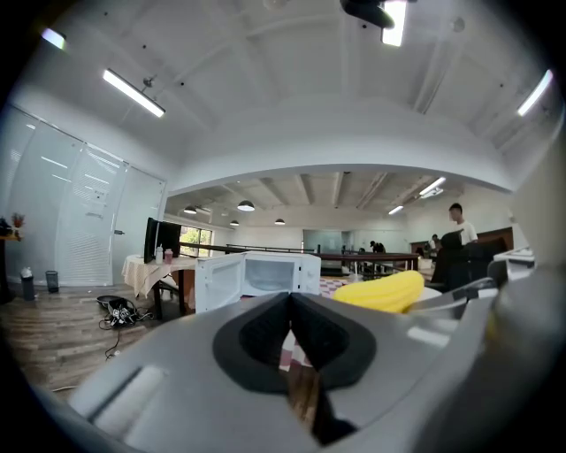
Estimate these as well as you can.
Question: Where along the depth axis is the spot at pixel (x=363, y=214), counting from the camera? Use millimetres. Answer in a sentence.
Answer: The z-distance from the camera to the spot at pixel (x=363, y=214) is 4434 millimetres.

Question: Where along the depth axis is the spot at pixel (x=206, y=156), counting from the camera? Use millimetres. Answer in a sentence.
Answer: The z-distance from the camera to the spot at pixel (x=206, y=156) is 2196 millimetres.

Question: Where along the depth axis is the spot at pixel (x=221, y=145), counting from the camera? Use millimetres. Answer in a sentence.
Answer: The z-distance from the camera to the spot at pixel (x=221, y=145) is 2114 millimetres.

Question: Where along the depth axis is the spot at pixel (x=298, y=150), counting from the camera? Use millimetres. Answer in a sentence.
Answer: The z-distance from the camera to the spot at pixel (x=298, y=150) is 1693 millimetres.

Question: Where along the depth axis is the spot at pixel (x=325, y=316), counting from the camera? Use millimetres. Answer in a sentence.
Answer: The z-distance from the camera to the spot at pixel (x=325, y=316) is 67 millimetres.

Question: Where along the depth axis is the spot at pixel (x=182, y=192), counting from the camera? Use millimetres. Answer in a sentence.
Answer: The z-distance from the camera to the spot at pixel (x=182, y=192) is 2449 millimetres.

